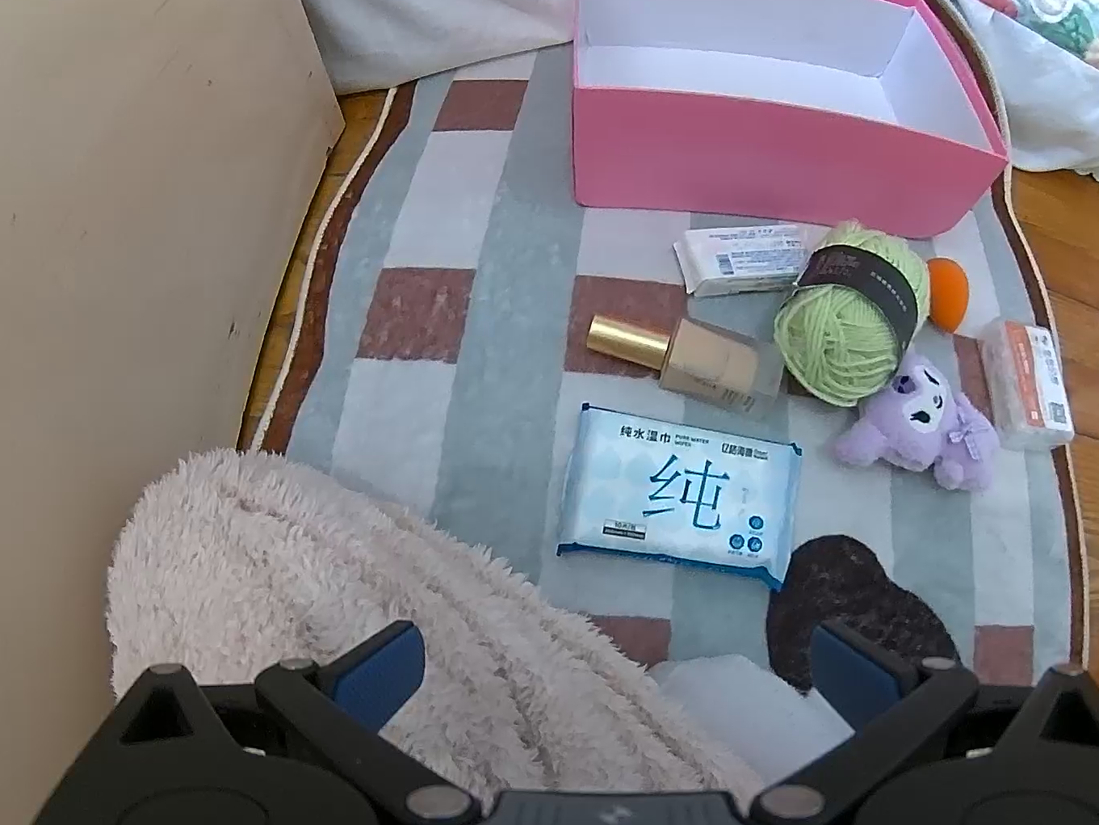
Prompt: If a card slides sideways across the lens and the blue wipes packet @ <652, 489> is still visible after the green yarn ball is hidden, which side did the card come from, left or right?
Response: right

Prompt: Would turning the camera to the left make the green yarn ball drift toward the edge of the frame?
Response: yes

